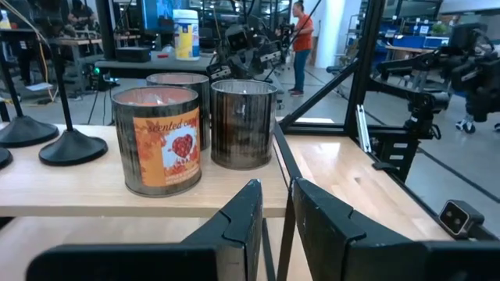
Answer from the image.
| tool tip to the matte-black disc-based candle stick holder at [76, 148] along axis | 17 cm. |
| the matte-black disc-based candle stick holder at [76, 148] L/R | Left. |
